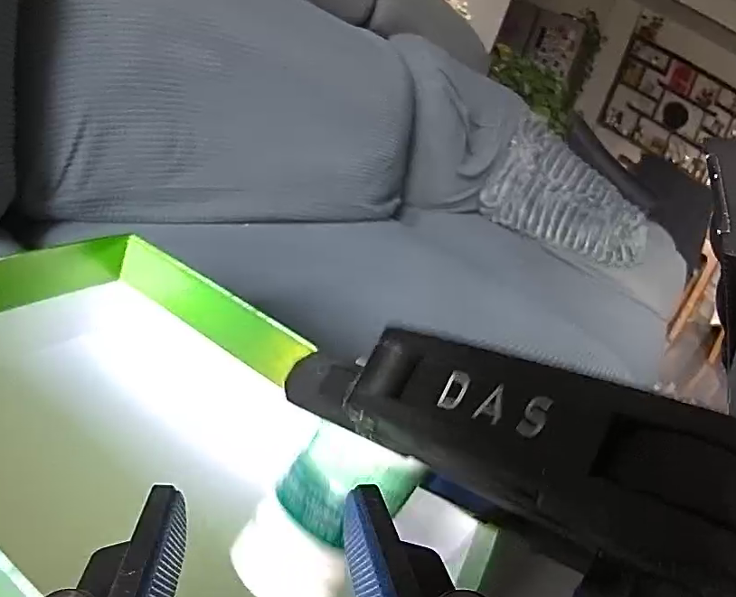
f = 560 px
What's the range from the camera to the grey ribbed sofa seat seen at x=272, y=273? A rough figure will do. Its depth is about 56 cm.
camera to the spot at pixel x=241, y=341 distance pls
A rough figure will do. Depth: 31 cm.
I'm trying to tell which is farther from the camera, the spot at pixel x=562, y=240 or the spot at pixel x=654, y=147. My answer is the spot at pixel x=654, y=147.
